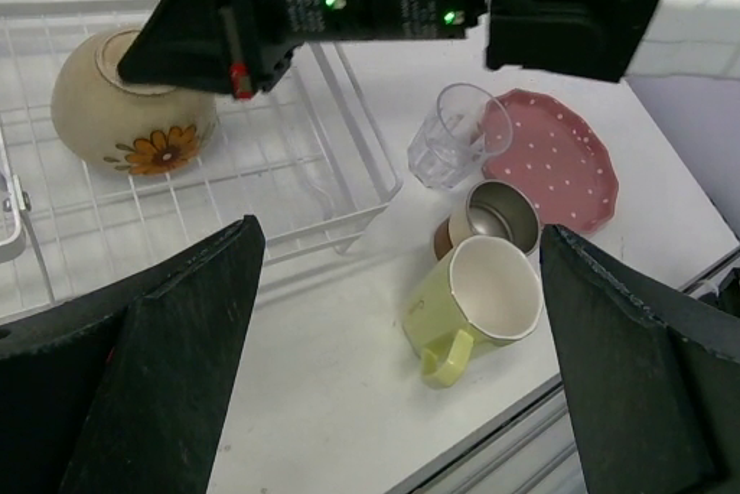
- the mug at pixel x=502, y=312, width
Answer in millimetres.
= 73
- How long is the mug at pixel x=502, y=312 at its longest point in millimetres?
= 121
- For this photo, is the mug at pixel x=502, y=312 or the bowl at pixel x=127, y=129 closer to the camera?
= bowl
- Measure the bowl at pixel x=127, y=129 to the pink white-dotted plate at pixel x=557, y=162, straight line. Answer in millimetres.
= 476
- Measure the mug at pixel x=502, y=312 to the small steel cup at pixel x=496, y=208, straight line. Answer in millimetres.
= 125
